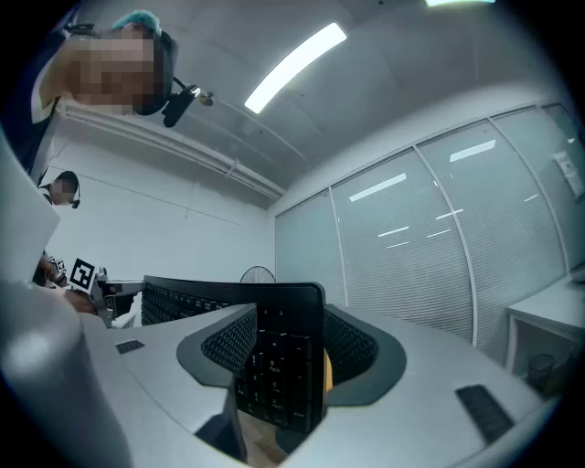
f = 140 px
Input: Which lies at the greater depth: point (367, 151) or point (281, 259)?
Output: point (281, 259)
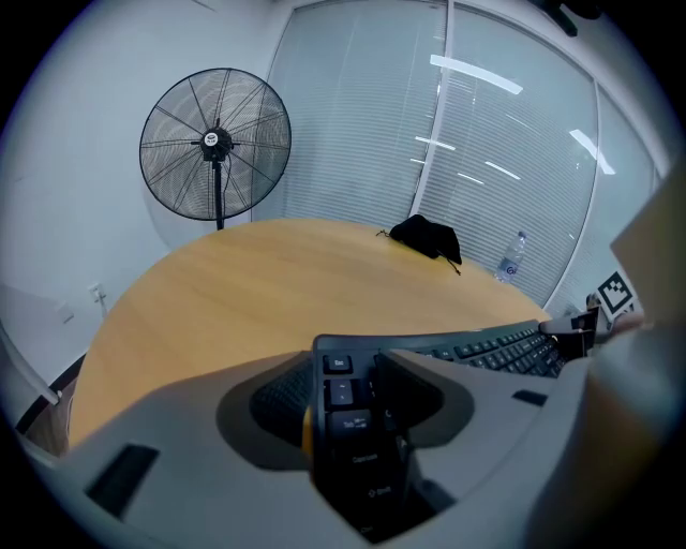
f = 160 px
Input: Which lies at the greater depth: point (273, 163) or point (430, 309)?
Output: point (273, 163)
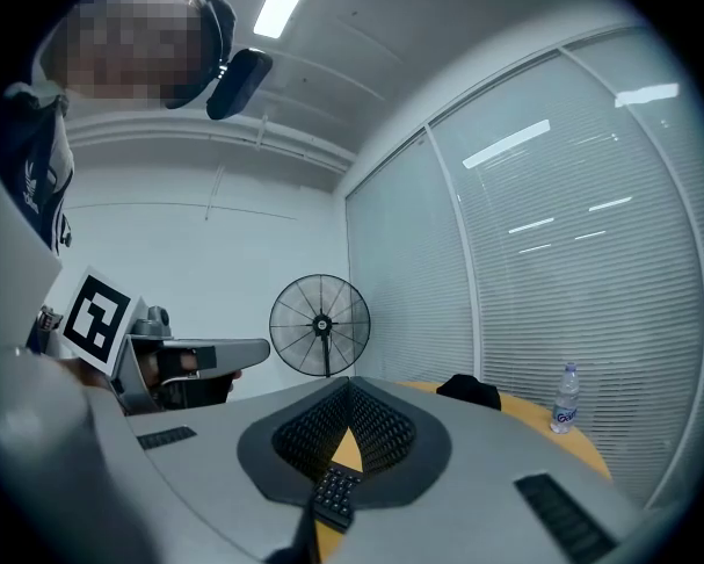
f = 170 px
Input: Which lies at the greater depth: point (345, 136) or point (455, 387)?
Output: point (345, 136)
